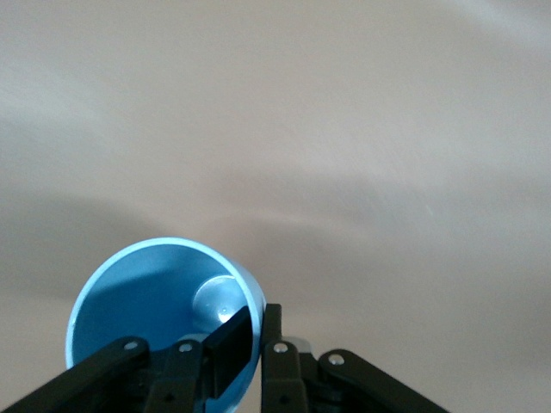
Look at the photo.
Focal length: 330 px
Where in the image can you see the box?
No box in view, so I can't say.
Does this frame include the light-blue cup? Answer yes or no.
yes
